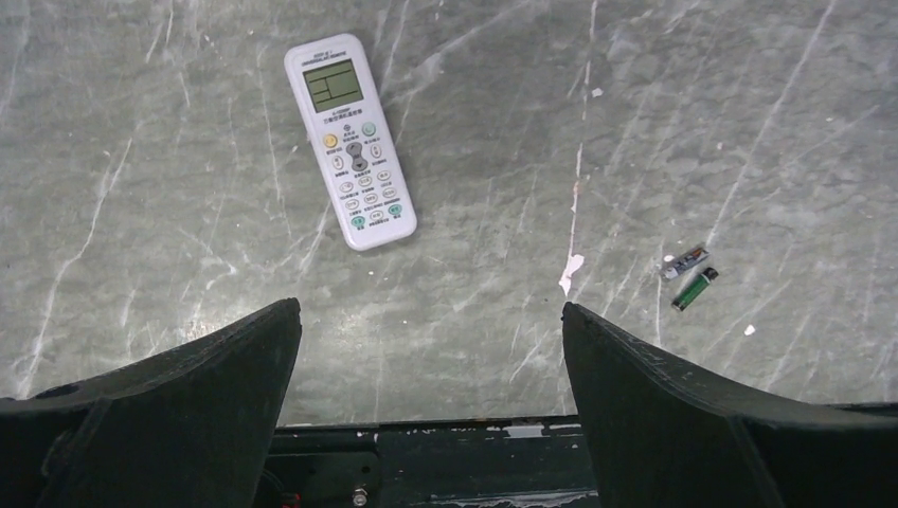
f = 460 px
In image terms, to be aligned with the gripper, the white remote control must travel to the right.
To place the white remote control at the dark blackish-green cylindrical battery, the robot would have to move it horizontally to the right in the image.
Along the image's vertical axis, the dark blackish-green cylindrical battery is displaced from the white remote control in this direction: down.
